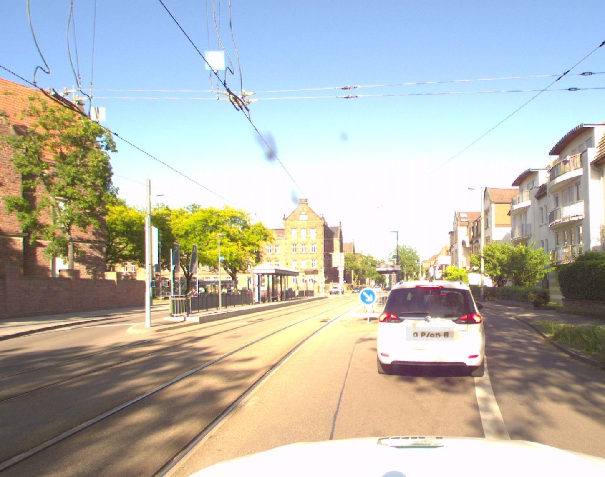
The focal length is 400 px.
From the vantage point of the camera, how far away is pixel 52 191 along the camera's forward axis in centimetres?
3718

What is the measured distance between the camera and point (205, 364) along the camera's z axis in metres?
8.94

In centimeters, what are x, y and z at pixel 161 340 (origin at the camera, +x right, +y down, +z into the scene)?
(-403, 313, 1349)

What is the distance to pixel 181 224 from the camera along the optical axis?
58921 mm

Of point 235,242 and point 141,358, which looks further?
point 235,242

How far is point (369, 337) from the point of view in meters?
11.4

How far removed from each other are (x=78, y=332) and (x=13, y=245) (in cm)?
2647

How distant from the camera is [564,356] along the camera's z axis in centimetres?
756

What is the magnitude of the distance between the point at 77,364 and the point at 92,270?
120 ft

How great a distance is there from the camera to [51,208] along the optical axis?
42279mm

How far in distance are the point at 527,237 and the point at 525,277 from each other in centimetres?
805

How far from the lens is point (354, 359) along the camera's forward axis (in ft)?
26.7

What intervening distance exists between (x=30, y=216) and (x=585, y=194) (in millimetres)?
39700

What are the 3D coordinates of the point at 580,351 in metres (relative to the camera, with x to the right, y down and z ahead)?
(5.99, 2.38, 7.43)

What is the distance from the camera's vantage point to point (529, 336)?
1061 cm

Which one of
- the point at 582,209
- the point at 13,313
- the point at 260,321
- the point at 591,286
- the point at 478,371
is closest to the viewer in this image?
the point at 478,371

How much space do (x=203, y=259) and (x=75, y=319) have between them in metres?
29.6

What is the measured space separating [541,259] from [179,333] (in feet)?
75.1

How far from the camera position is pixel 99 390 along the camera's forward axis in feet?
22.7

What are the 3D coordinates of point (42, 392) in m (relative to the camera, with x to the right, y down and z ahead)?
(-3.87, 2.41, 7.28)

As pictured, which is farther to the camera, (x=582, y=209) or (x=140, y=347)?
(x=582, y=209)

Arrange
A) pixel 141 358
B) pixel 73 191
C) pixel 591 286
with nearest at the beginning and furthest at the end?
1. pixel 141 358
2. pixel 591 286
3. pixel 73 191

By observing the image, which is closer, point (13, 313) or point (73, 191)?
point (13, 313)
